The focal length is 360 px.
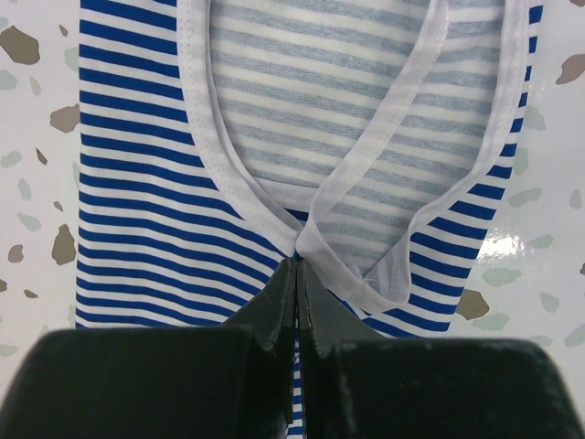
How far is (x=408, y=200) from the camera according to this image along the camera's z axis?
0.165 m

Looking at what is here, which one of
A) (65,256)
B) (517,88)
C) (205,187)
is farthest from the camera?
(65,256)

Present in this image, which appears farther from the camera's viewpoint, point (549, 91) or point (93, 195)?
point (93, 195)

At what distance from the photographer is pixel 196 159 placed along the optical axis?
0.566 ft

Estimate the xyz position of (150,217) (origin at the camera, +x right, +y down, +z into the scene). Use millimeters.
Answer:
(-77, -4, 186)

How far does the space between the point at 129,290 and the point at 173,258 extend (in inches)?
1.38

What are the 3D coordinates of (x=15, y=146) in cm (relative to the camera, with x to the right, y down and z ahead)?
(-15.0, -4.1, 18.7)

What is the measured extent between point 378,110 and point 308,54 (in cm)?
3.9

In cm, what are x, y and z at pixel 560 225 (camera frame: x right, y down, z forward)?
(11.9, 0.0, 16.2)

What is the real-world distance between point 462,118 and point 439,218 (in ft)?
0.146

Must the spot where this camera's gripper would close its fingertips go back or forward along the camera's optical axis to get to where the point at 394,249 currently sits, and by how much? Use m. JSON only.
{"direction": "forward", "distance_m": 0.020}

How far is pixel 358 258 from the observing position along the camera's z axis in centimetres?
17.4

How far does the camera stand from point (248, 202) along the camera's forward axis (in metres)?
0.170

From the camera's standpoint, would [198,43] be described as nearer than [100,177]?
Yes

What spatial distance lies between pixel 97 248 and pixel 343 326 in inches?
6.53

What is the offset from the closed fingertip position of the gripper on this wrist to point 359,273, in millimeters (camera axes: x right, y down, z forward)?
(30, 5, 26)

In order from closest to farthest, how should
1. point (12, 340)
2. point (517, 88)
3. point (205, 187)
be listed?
point (517, 88)
point (205, 187)
point (12, 340)

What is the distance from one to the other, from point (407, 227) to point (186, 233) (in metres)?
0.110

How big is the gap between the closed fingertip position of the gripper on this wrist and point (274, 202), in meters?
0.038

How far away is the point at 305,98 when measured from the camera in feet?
0.525

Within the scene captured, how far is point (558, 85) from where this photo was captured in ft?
0.482

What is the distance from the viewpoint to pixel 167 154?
174 mm

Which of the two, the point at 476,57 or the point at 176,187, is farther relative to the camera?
the point at 176,187

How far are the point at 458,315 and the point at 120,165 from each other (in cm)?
18.5

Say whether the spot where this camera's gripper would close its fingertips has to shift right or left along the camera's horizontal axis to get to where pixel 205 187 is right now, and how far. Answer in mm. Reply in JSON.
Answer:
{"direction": "left", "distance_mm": 45}

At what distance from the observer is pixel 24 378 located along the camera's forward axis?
0.031 metres

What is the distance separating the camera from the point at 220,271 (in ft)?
0.624
